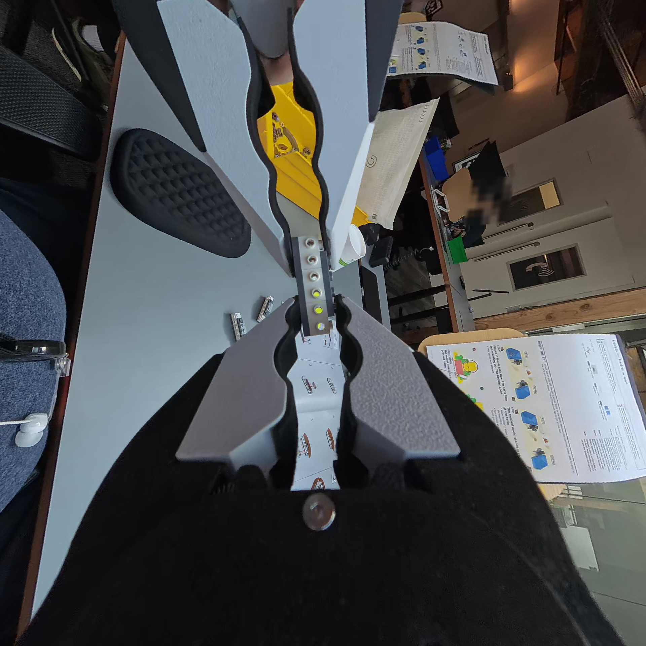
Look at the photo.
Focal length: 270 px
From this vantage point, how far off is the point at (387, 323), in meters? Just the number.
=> 0.858
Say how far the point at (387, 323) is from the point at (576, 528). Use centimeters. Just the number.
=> 435.9
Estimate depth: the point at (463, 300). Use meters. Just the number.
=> 2.211
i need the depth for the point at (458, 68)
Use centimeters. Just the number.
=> 89.1
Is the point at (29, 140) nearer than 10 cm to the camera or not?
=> no
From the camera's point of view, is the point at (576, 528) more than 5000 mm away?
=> no
